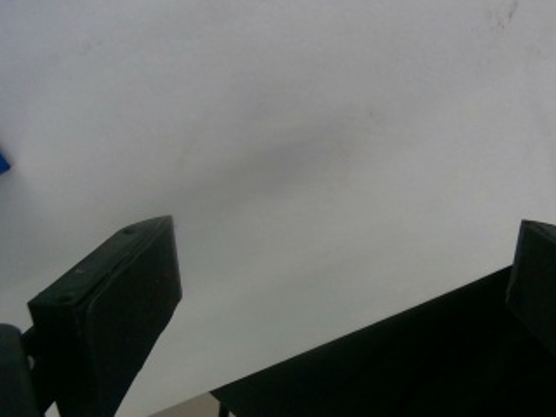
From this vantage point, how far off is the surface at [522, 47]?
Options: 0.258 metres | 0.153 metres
0.153 metres
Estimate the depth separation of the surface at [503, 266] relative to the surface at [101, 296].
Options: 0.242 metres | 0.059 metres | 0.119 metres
0.119 metres
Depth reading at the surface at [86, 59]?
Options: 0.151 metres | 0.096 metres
0.151 metres
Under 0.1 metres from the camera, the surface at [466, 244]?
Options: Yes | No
No
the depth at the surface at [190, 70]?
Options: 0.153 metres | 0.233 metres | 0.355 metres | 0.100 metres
0.153 metres
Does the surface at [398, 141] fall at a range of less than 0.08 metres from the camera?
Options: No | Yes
No
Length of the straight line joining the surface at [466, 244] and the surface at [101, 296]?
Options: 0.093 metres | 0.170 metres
0.170 metres
